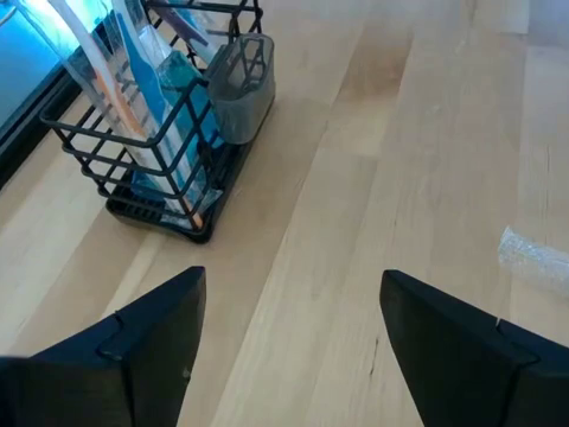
1. distance camera the spot at pixel (407, 263)
Approximately 9.7 inches.
2. Of the spot at pixel (306, 42) and the spot at pixel (493, 276), is the latter farther from the camera? Yes or no?
No.
3. Now find how far the spot at pixel (515, 326) is from the spot at pixel (493, 276).
Approximately 7.2 inches.
4. Which is the far one, the spot at pixel (72, 211) or the spot at pixel (391, 303)?
The spot at pixel (72, 211).
5. what depth is the spot at pixel (515, 326) at
Approximately 3.0 inches.
6. How far is the spot at pixel (0, 274) from me, looking through this camera?
Approximately 10.3 inches.
7. Determine the distance from the spot at pixel (306, 42) to the spot at pixel (72, 211).
Approximately 10.3 inches.
8. Please determine how far apart the spot at pixel (407, 263) and the spot at pixel (0, 274) are.
Approximately 11.1 inches.
